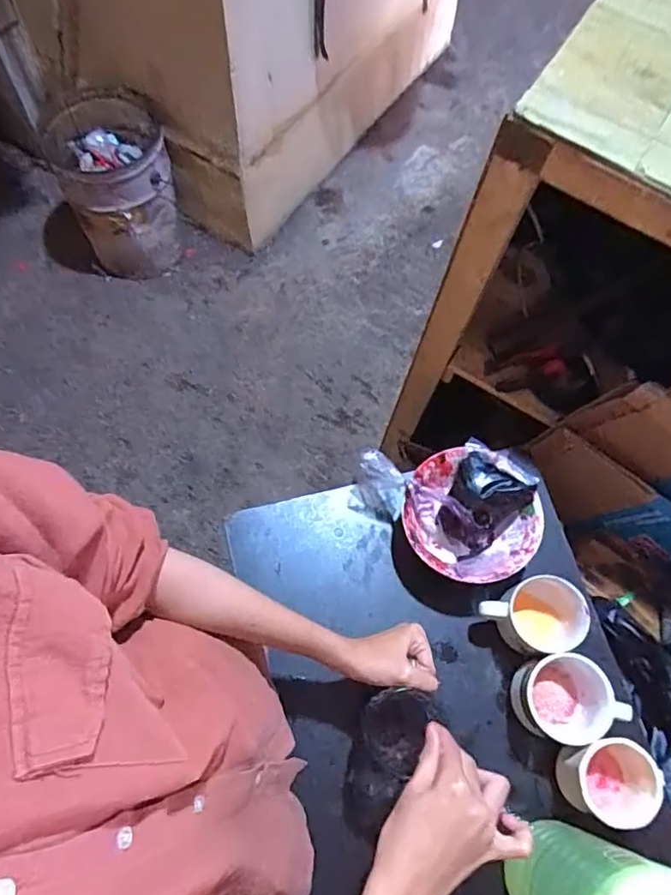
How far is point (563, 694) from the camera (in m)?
0.544
